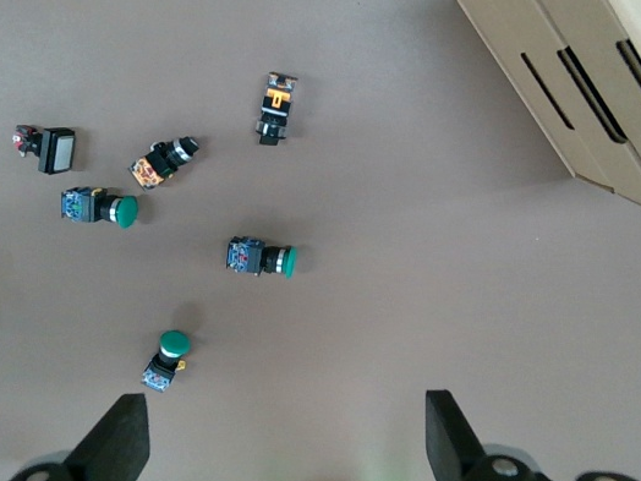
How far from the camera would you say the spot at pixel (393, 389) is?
about 63.8 cm
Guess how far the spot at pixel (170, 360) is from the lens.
about 60.6 cm
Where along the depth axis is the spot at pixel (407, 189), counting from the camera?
about 54.8 cm
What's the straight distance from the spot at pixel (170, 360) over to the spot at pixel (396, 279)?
about 30.5 cm
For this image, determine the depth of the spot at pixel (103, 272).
about 59.8 cm
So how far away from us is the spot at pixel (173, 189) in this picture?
about 55.9 cm
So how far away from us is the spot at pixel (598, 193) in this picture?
about 54.1 cm
